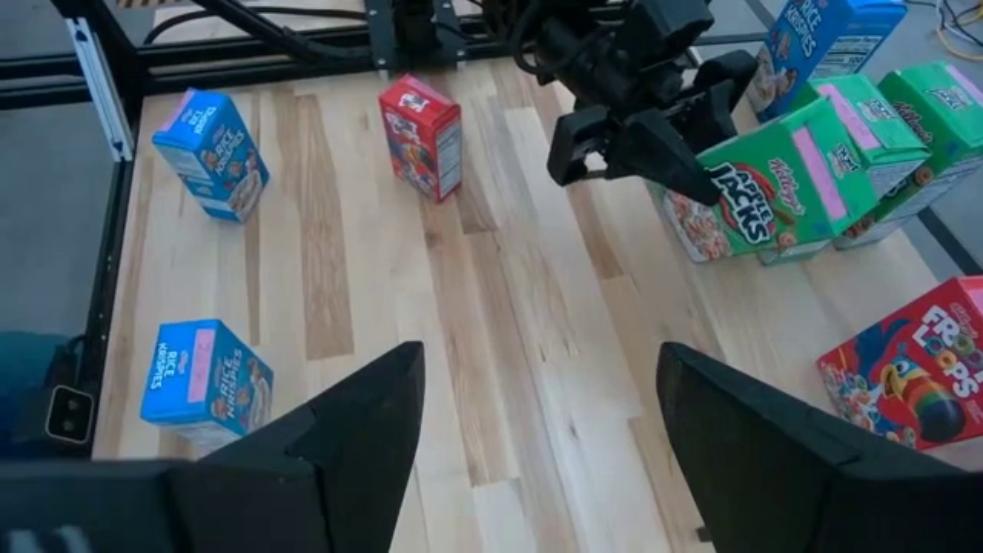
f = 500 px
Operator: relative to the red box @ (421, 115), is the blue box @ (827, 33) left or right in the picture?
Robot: right
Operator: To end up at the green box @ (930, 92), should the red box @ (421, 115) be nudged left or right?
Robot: right
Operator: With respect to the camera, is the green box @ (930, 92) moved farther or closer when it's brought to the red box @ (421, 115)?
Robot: farther
